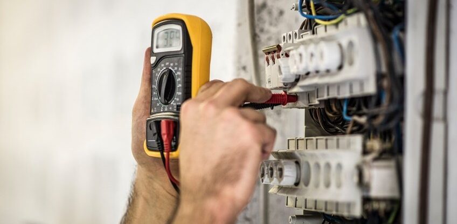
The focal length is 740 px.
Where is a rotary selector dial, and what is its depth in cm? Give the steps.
Position in the image: (168, 85)
Endpoints: (165, 111), (172, 56)
Apparent size = sqrt((172 - 165)**2 + (111 - 56)**2) = 55 px
True size ~ 5.3 cm
Depth = focal length * true size / apparent size = 740 * 5.3 / 55 = 71.3 cm
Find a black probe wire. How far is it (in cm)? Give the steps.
Position in the image: (164, 167)
Endpoints: (159, 150), (178, 193)
Apparent size = sqrt((178 - 159)**2 + (193 - 150)**2) = 47 px
True size ~ 4.4 cm
Depth = focal length * true size / apparent size = 740 * 4.4 / 47 = 69.3 cm
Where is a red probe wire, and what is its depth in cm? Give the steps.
Position in the image: (167, 145)
Endpoints: (166, 119), (171, 181)
Apparent size = sqrt((171 - 166)**2 + (181 - 119)**2) = 62 px
True size ~ 5.8 cm
Depth = focal length * true size / apparent size = 740 * 5.8 / 62 = 69.2 cm
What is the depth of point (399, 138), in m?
0.564
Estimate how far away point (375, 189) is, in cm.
55.1
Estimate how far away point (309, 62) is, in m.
0.597
